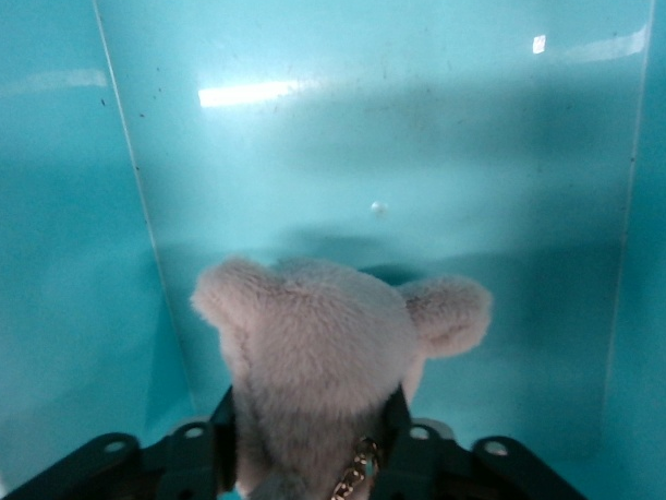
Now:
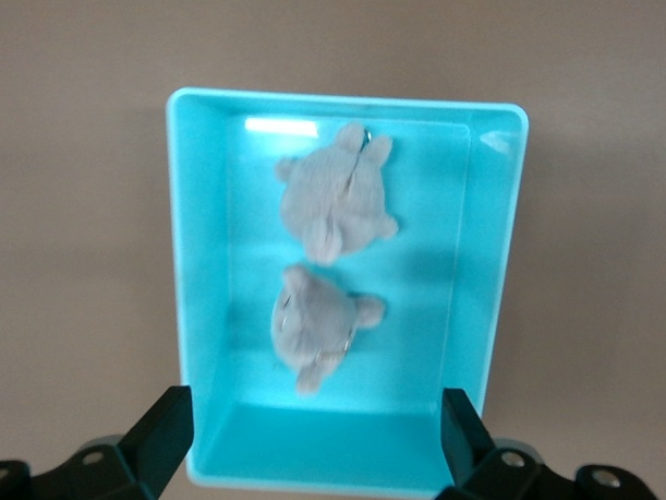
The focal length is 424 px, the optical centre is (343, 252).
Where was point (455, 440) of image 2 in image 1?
on the gripper
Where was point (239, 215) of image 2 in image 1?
[140, 86]
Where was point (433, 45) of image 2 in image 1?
out of view
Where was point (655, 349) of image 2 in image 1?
out of view
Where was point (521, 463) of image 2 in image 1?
on the gripper
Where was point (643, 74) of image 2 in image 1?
out of view
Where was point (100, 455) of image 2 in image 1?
on the gripper
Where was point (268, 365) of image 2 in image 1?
hidden
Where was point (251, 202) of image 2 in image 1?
[159, 50]
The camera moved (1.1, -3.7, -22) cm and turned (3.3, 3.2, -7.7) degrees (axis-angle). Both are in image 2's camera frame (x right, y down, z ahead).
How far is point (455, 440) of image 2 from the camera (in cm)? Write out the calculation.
Same point in image 1: it moves with the camera, so can't triangulate
Depth by eye ≈ 13.2 cm
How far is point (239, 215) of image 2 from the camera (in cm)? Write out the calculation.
Same point in image 1: (140, 86)
Lens distortion: small
Corrected for the turn = (140, 86) rotated by (-3.3, -3.2, 7.7) degrees = (138, 82)
Shift in y = 82 - 215 = -133 px
Pixels from centre = 82 - 252 = -170 px
Depth = (focal length · move down - pixels from centre · move ahead) / shift = (424 · (-3.7) - (-170) · (-22)) / (-133) = (-1568.8 - 3740) / (-133) = -5308.8 / (-133) = 39.9 cm
